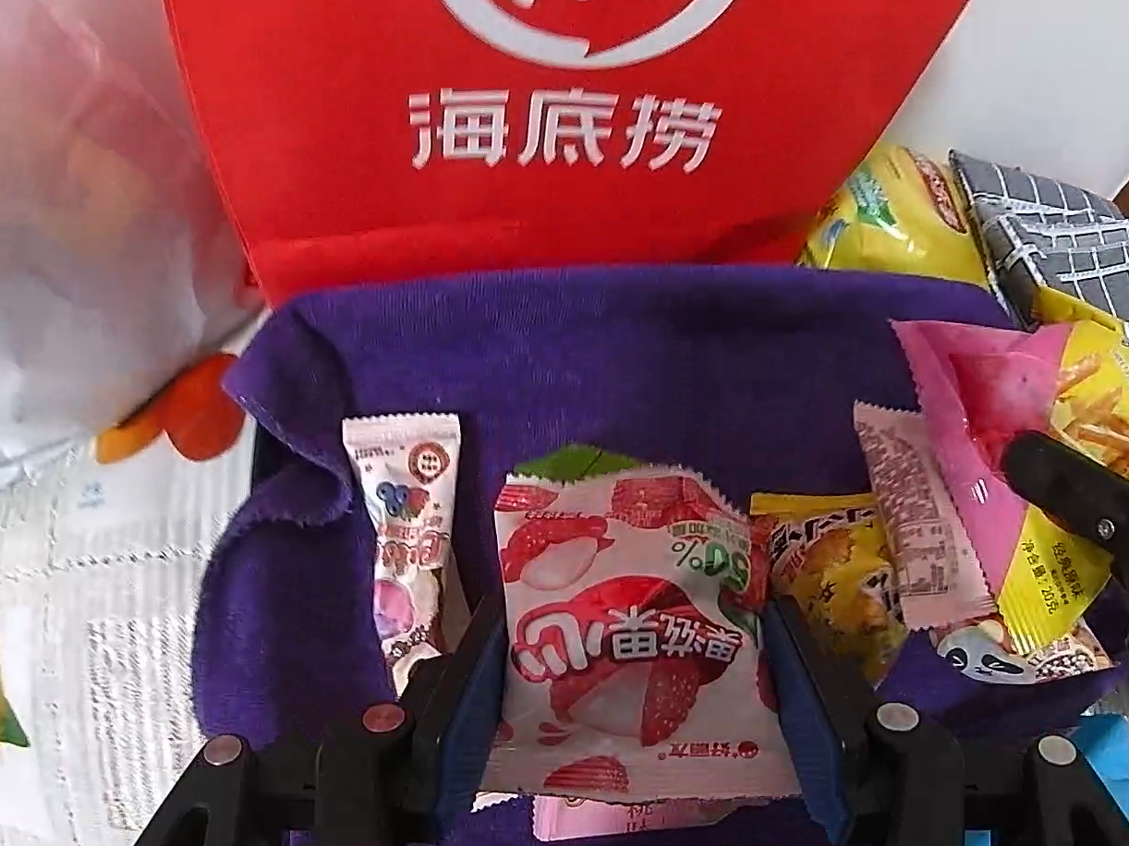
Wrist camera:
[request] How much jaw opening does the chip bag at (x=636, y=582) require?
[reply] 4.9 centimeters.
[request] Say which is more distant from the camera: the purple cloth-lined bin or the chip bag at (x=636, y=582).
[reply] The purple cloth-lined bin.
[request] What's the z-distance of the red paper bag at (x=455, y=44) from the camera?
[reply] 11.4 centimeters.
